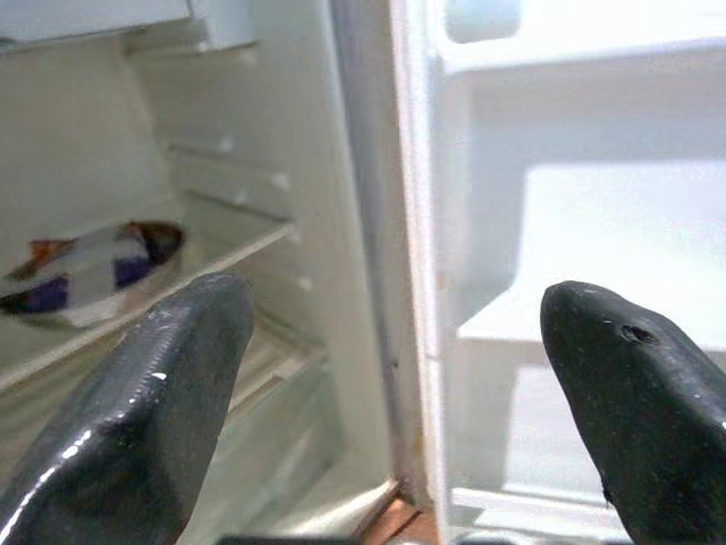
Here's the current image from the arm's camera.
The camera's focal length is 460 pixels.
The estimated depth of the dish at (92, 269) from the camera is 0.390 m.
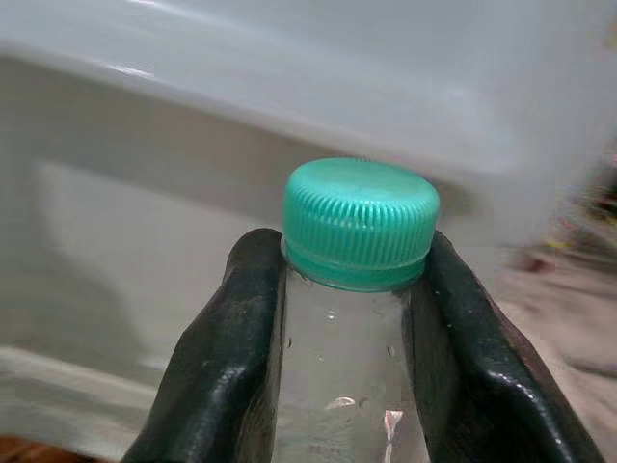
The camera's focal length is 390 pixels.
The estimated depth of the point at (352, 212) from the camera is 0.067 m.
